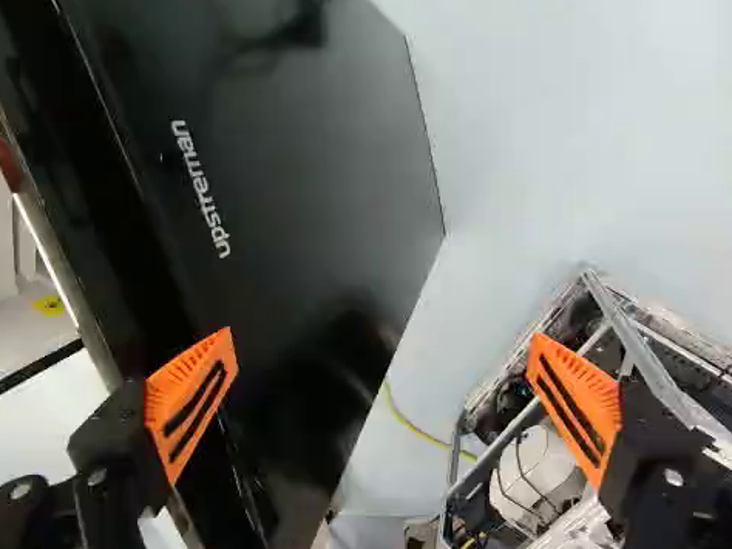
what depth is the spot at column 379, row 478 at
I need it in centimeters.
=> 127.2 cm, roughly.
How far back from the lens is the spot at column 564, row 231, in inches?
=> Roughly 32.2 in from the viewpoint.
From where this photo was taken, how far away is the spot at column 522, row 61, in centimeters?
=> About 73.2 cm.
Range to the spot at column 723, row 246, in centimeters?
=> Estimated at 73.3 cm.
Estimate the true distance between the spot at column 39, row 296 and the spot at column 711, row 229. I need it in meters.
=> Somewhere around 1.127 m.
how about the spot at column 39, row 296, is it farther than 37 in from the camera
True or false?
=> false
